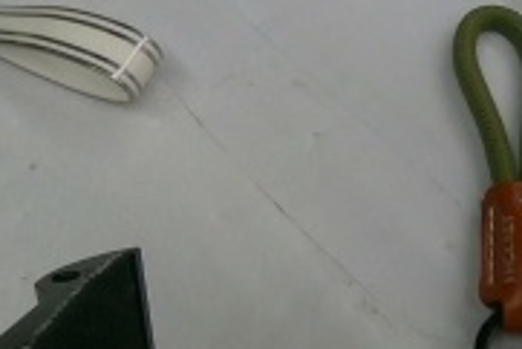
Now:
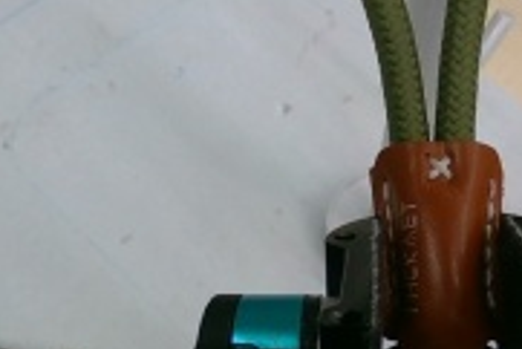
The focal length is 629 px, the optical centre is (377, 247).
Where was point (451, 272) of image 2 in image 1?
moved
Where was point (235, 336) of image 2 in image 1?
on the gripper
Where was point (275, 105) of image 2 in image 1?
out of view
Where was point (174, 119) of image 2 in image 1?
out of view
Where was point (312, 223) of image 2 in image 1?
out of view
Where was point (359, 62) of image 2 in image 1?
out of view
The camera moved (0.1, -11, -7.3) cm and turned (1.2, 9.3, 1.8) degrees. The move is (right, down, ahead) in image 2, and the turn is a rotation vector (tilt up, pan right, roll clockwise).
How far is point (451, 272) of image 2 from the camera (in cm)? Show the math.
In image 1: it moved, so can't triangulate
Depth ≈ 9.4 cm
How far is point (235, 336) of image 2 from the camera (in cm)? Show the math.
In image 1: it moves with the camera, so can't triangulate
Depth ≈ 8.1 cm
